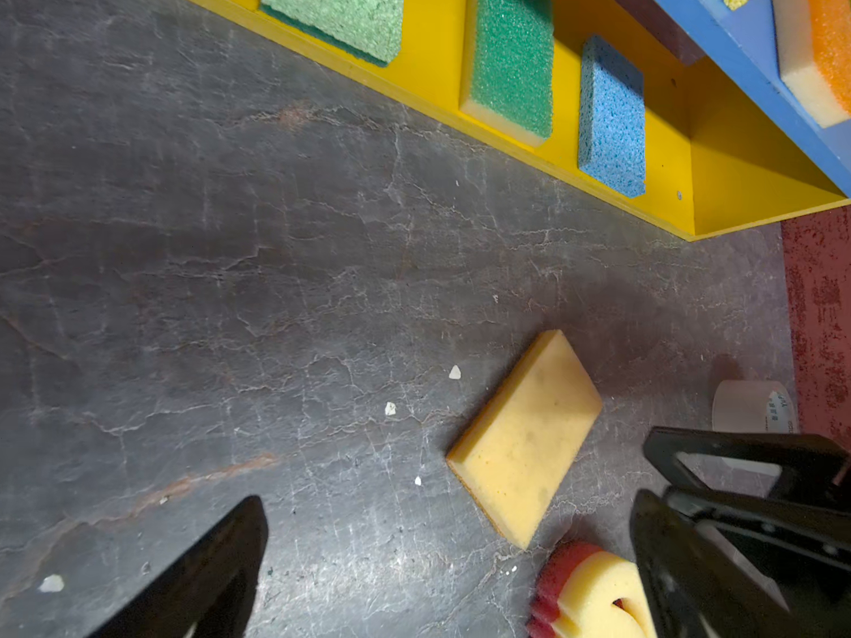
Question: From the camera's view, does putting your hand on the left side of the orange-faced sponge @ (812, 12) and pushing move the orange-faced sponge @ (812, 12) toward the blue sponge @ (613, 82)?
Answer: no

Question: If the camera faces along -z, as in OpenGL, which would have the smaller z coordinate, the blue sponge @ (613, 82) or the orange-faced sponge @ (812, 12)?
Answer: the blue sponge

Question: Scanning the image from left to right, would you reach the orange-faced sponge @ (812, 12) after or before the gripper?
Answer: after

Question: If a cord tied at the lens exactly reached the orange-faced sponge @ (812, 12), would it be too short for the blue sponge @ (613, 82)?
Answer: yes

